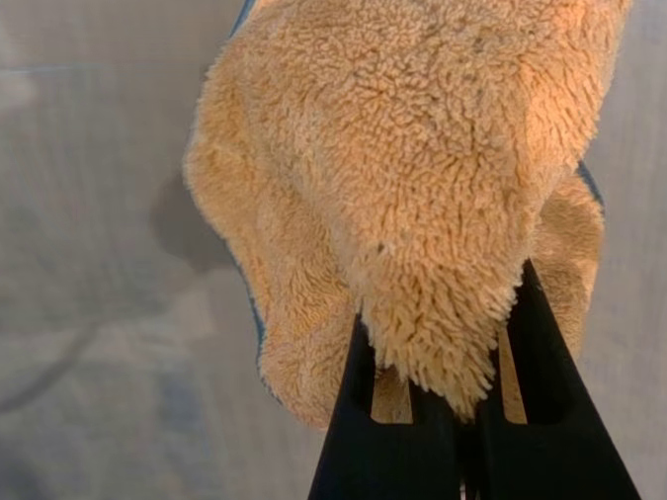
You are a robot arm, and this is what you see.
Along the viewing direction, how far away is point [150, 446]?

~0.297 m

Who is nearer to the camera, point [34, 161] or point [625, 361]?

Point [34, 161]

how far away is point [657, 37] from the camera in this shot

~0.235 m

Pick the nearer of point [92, 493] and point [65, 162].

Point [65, 162]

the depth at point [222, 317]?

~0.272 m

Could you work out the distance between point [34, 161] and point [625, 361]?

~0.271 m

